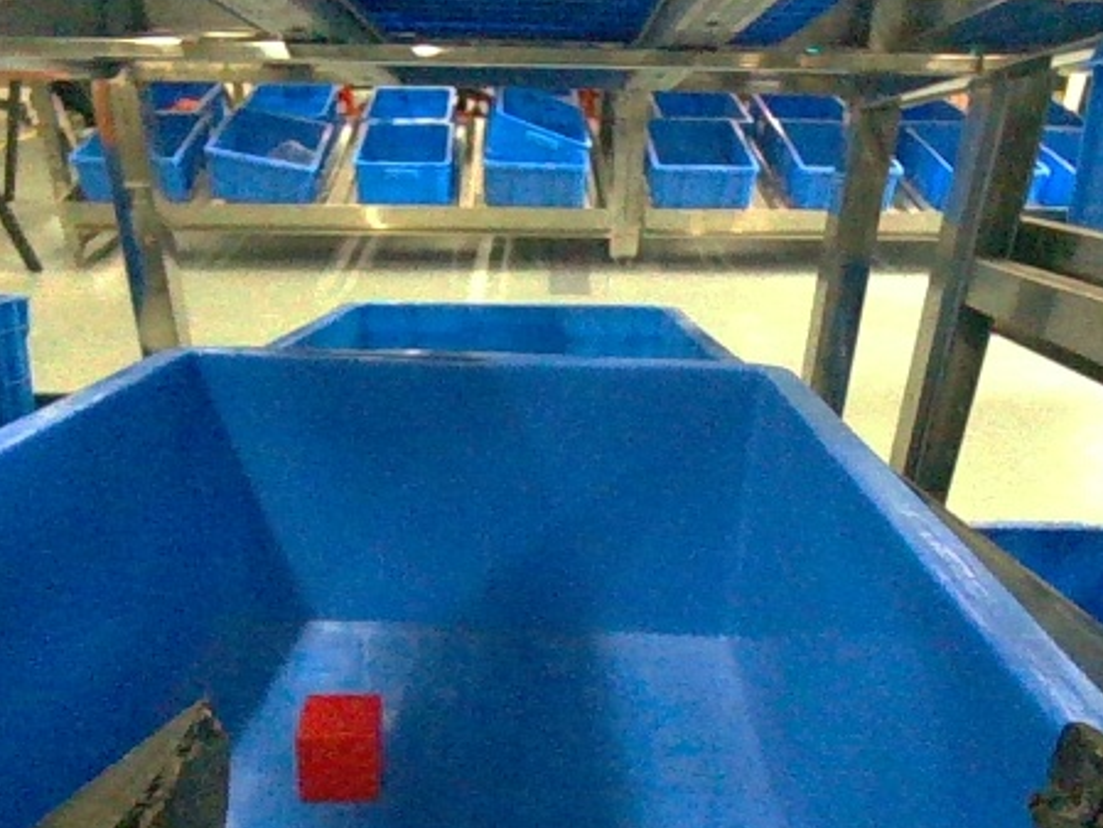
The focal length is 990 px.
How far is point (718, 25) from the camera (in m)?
0.566
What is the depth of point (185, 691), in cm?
52.9
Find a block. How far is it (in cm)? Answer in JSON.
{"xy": [342, 748], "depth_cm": 43.6}
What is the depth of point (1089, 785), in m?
0.091
